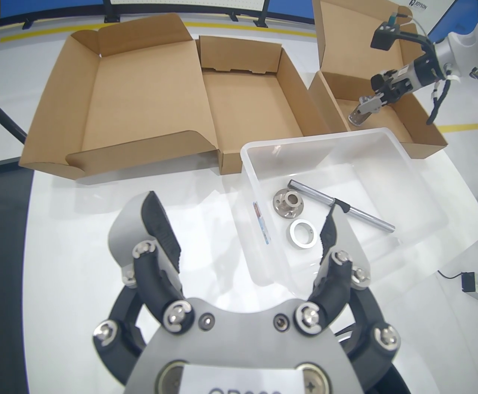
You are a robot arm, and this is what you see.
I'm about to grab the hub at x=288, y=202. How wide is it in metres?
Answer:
around 0.056 m
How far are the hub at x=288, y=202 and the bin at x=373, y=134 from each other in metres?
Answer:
around 0.206 m
